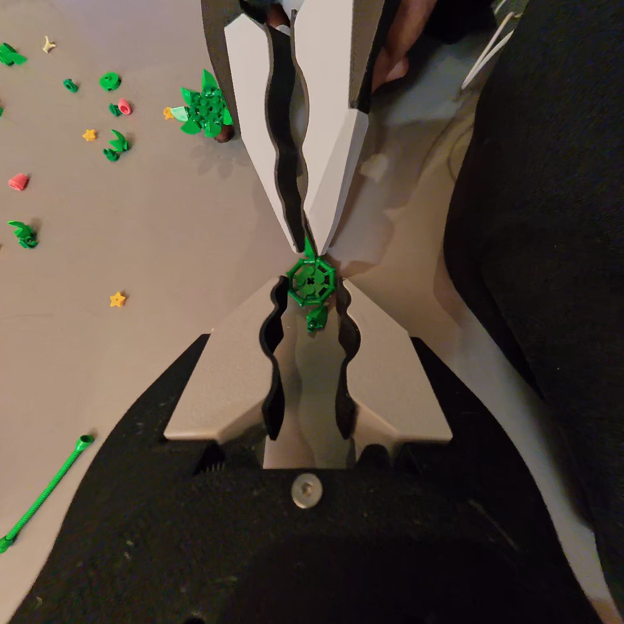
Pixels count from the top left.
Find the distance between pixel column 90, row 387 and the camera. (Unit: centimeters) 15.9 cm.
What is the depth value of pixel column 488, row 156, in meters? 0.107 m.
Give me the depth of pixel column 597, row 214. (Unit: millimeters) 75 mm.
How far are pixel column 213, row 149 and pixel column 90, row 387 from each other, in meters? 0.177 m.
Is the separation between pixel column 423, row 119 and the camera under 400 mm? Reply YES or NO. YES.
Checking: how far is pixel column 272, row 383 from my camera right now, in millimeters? 76 mm.
